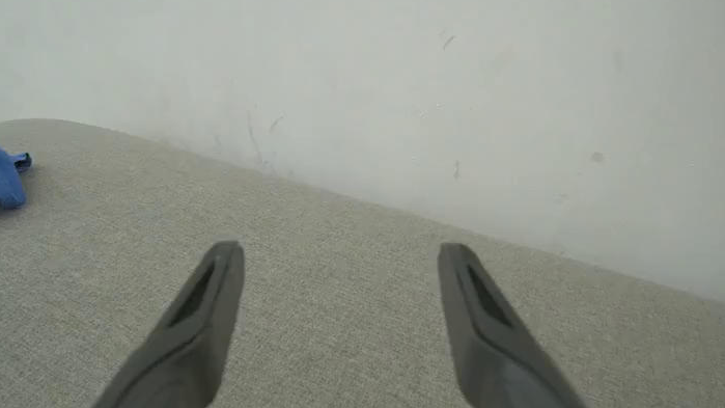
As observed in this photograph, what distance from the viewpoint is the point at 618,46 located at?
417 mm

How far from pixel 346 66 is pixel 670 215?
1.102 feet

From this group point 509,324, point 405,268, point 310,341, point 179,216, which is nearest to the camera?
point 509,324

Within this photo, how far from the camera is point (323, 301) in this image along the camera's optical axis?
1.031 ft

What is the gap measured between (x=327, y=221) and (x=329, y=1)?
239mm

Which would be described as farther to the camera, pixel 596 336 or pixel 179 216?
pixel 179 216

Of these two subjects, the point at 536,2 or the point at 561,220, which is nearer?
the point at 536,2

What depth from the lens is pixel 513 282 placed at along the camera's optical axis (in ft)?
1.18

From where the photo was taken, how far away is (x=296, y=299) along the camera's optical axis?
1.028 ft

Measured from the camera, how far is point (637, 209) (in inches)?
18.57

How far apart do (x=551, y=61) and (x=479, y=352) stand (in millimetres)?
416

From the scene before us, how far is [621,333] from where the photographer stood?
0.32m

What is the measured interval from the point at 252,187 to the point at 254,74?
7.57 inches

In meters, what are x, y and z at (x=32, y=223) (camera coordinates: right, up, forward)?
(-0.242, -0.015, 0.363)

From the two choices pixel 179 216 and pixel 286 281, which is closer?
pixel 286 281

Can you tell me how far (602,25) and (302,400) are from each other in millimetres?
366

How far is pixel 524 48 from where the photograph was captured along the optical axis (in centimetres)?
44.9

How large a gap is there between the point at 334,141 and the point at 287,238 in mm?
231

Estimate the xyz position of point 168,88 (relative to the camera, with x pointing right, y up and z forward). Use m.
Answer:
(-0.258, 0.152, 0.664)

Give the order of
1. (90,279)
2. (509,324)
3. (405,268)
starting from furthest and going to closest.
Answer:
(405,268) > (90,279) > (509,324)

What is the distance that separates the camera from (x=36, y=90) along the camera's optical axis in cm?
78.9

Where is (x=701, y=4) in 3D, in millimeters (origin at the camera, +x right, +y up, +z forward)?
(251, 148, 379)

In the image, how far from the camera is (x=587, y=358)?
0.970ft
